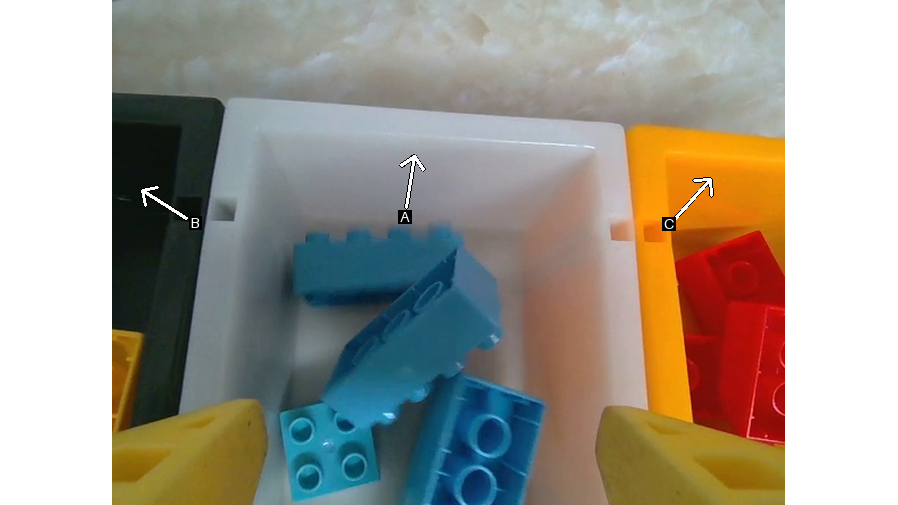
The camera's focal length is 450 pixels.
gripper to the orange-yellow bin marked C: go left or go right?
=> right
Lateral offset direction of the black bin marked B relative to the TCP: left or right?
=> left
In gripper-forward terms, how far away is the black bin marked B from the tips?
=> approximately 9.7 cm
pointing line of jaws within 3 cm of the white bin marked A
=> no
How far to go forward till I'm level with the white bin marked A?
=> approximately 7.3 cm
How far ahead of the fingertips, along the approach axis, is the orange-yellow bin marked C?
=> approximately 8.1 cm
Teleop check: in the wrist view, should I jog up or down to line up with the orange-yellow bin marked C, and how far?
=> up 3.1 cm
